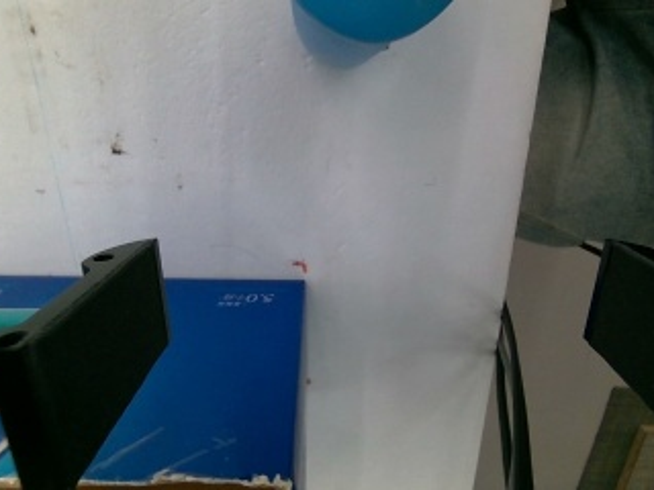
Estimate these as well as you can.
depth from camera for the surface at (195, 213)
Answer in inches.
11.3 in
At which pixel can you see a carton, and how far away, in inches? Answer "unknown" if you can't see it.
(219, 388), 7.8 in
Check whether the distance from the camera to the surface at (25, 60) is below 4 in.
no
